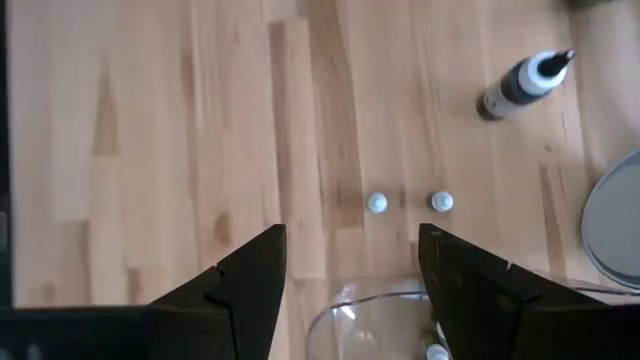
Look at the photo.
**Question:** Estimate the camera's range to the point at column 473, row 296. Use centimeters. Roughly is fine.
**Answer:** 7 centimeters

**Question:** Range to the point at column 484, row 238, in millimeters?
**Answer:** 325 millimeters

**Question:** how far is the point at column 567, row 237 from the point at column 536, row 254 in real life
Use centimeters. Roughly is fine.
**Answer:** 3 centimeters

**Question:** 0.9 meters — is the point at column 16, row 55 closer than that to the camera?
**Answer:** Yep

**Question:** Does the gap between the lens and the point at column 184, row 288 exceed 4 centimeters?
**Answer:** Yep

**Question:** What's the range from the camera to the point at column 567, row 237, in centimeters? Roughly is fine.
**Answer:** 32 centimeters

